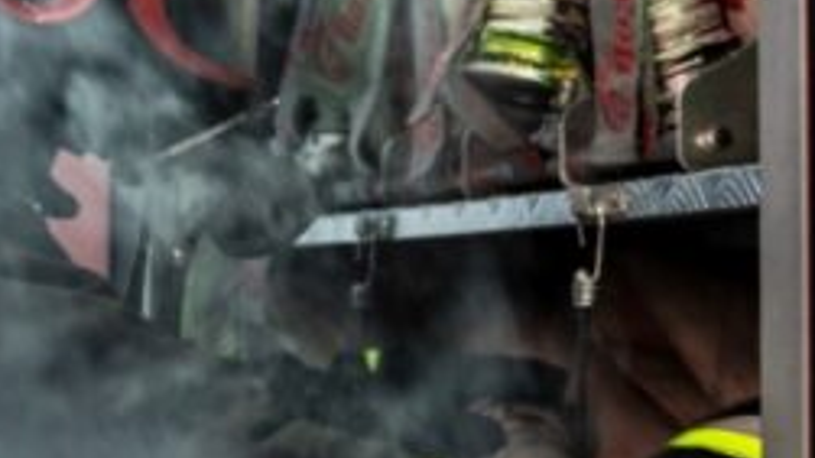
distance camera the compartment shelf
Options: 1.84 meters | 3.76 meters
1.84 meters

